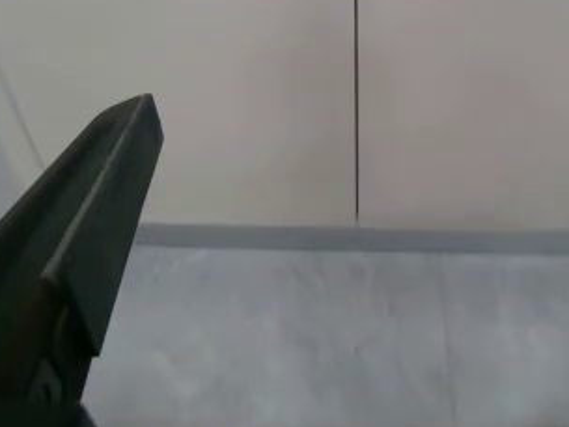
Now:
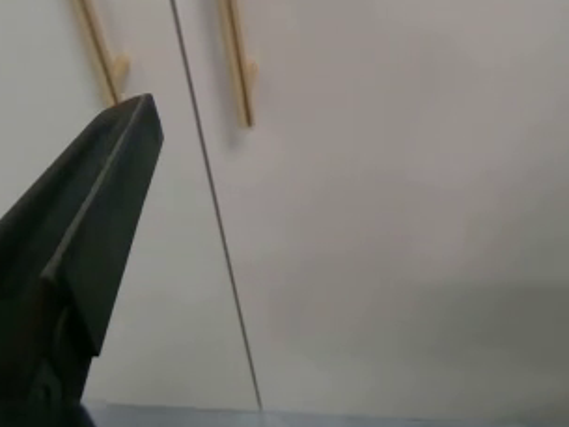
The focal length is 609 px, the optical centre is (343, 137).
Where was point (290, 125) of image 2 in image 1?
out of view
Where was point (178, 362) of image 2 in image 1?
[295, 174]
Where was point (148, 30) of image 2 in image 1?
out of view
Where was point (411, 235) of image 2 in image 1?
[504, 22]
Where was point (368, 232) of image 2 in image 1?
[471, 20]
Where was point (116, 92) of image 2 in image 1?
out of view
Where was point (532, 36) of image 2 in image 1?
out of view
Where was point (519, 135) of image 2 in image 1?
out of view
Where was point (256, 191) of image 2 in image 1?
out of view
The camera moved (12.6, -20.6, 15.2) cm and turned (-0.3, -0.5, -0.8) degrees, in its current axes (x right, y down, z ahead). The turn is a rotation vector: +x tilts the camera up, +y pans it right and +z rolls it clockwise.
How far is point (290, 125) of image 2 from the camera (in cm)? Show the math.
Same point in image 1: out of view, so can't triangulate
Depth ≈ 42.5 cm
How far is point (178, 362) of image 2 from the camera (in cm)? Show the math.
Same point in image 1: (295, 174)
Lens distortion: small
Without the rotation = (295, 174) rotated by (0.3, 0.5, 0.8) degrees = (300, 170)
Shift in y = 170 − 362 = -192 px
Pixels from centre = 170 − 137 = 33 px
Depth = (focal length × move down − pixels from centre × move ahead) / shift = (609 × (-20.6) − 33 × 15.2) / (-192) = (-12545.4 − 501.6) / (-192) = -13047 / (-192) = 68.0 cm
